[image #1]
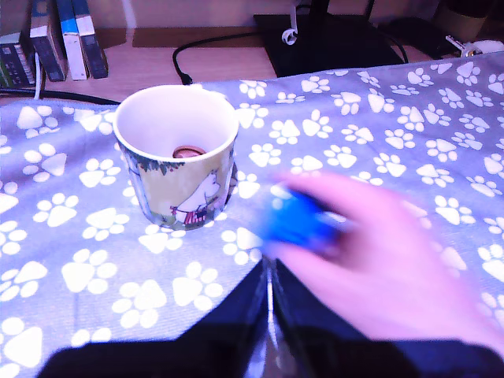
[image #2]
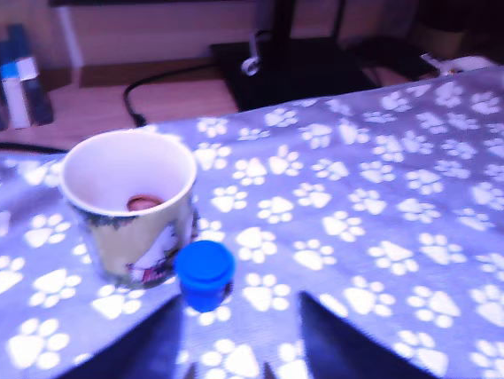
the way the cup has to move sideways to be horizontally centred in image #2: right.
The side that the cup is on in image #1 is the left.
